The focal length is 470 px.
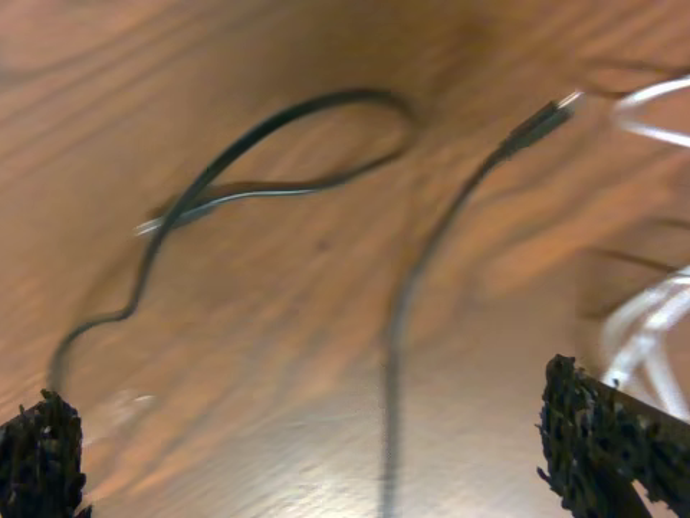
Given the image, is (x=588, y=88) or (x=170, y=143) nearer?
(x=588, y=88)

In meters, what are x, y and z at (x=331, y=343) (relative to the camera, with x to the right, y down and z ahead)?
(-0.008, 0.045, 0.252)

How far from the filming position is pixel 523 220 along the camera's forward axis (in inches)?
9.59

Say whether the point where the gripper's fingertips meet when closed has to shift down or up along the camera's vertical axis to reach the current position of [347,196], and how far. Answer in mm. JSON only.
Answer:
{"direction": "up", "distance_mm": 68}

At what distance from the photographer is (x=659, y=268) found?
23.7cm

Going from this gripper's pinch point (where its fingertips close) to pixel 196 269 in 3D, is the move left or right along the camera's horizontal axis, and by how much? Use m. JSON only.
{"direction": "left", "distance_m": 0.075}

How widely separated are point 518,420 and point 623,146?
144 millimetres

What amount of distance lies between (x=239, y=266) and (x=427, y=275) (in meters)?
0.103

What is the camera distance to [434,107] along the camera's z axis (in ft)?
0.817

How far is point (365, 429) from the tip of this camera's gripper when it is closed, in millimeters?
166

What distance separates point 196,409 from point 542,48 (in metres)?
0.266

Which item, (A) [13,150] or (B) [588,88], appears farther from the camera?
(A) [13,150]

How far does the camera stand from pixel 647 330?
23.6 centimetres

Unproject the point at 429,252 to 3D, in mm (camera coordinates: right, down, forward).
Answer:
(43, -3, 248)

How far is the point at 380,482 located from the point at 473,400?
0.065m

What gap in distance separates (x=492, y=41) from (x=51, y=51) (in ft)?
0.860

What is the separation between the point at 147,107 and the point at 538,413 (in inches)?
10.30

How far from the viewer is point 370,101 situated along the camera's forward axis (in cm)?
25.3

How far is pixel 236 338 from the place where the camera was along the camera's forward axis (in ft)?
0.846

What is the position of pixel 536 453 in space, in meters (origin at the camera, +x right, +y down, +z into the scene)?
(0.036, 0.037, 0.092)

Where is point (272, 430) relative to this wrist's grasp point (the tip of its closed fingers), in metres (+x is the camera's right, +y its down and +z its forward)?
(-0.030, 0.060, 0.160)

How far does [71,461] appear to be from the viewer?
0.090 metres

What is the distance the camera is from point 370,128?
25.2cm

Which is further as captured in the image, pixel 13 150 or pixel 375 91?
pixel 13 150

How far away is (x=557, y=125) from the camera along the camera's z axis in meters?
0.243
